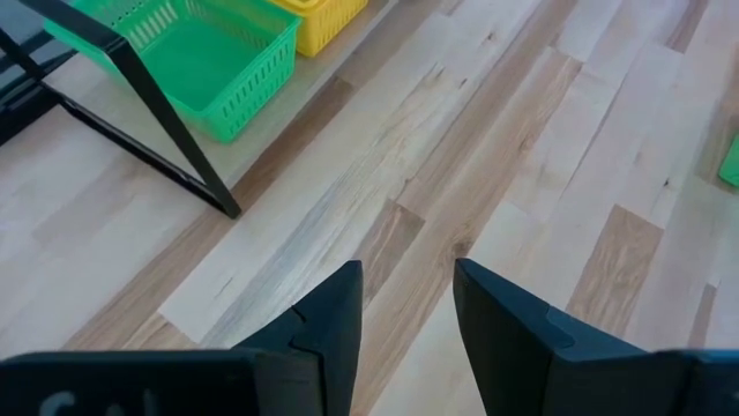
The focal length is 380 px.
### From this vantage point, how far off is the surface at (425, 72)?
Approximately 15.6 in.

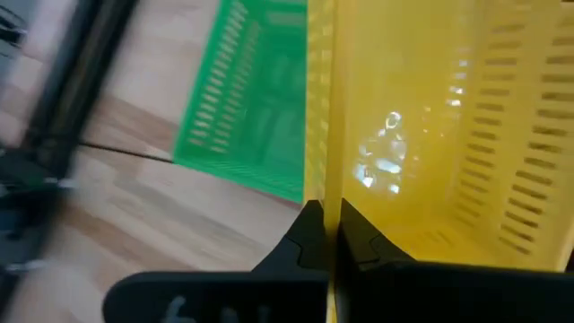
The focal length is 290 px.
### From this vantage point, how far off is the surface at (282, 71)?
Approximately 10.6 in.

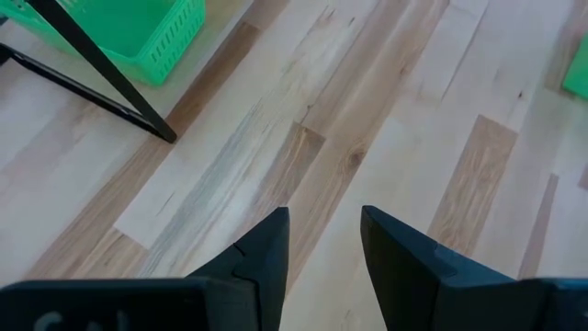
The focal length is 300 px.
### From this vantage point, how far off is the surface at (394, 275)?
Approximately 3.1 in.

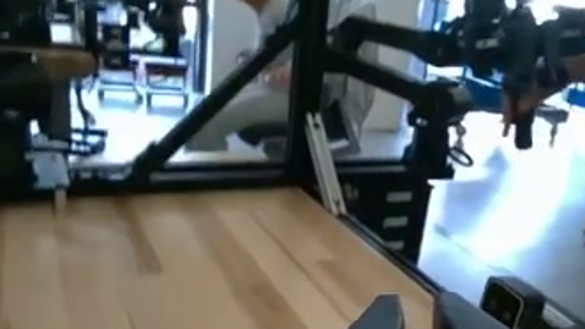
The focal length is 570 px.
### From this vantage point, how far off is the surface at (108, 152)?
Approximately 32.3 in.

